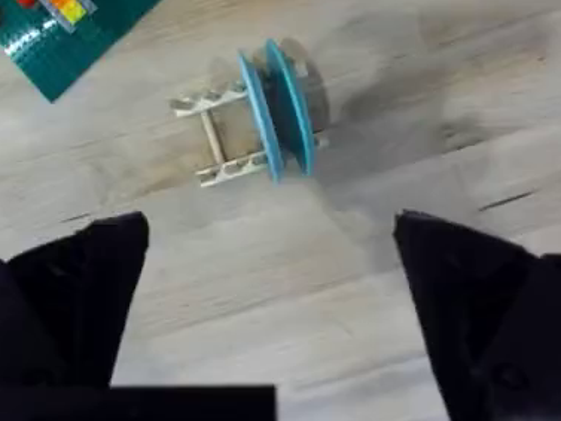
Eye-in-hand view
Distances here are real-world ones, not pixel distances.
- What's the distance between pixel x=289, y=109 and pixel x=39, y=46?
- Around 10.5 in
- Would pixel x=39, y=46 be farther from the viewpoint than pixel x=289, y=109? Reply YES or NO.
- YES
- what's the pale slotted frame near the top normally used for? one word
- Holding
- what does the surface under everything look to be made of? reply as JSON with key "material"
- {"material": "wood or wood-look laminate"}
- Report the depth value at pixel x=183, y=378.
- Around 21.4 in
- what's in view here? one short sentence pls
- A small pale rack with round blue discs in it, part of a green studded board with colourful bricks, a light wood-look surface, and dark gripper parts at the edges.
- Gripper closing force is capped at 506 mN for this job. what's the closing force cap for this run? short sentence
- The closing force is capped at 506 mN.
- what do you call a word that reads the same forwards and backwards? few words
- A palindrome
